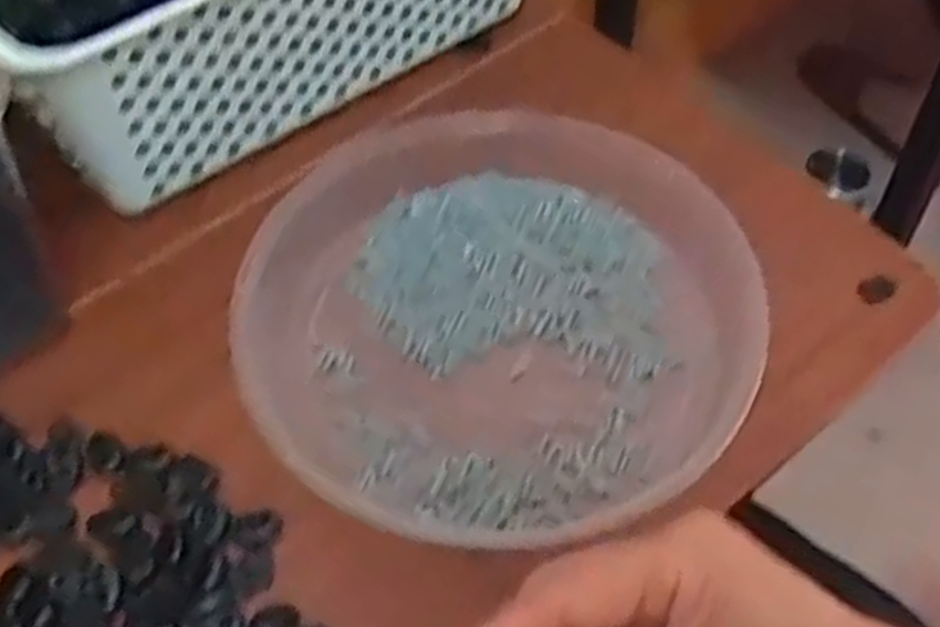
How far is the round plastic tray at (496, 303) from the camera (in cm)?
48.3
